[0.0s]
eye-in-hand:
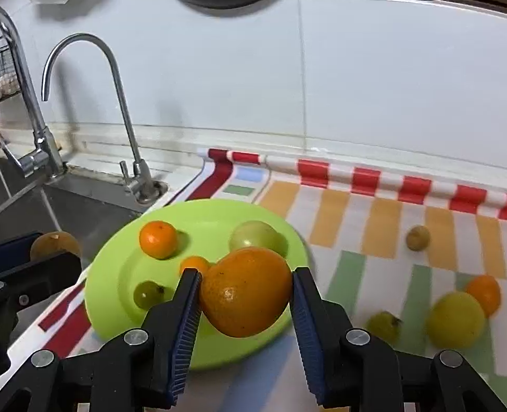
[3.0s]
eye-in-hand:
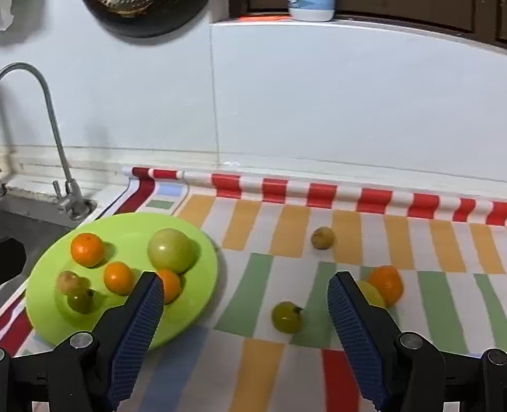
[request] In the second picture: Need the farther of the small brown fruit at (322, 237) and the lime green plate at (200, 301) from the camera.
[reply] small brown fruit
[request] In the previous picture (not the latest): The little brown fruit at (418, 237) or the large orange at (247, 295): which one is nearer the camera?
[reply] large orange
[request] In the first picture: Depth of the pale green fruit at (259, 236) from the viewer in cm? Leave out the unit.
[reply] 28.9
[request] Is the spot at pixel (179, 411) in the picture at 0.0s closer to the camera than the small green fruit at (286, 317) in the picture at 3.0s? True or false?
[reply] True.
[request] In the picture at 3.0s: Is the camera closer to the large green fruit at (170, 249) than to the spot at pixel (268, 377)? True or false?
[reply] False.
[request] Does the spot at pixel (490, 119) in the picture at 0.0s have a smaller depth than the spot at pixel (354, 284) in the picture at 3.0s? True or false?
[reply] False.
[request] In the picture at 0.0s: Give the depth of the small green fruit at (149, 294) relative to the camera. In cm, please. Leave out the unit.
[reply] 26.6
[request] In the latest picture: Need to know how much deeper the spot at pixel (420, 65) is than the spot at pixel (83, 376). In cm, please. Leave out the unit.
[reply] 27.0
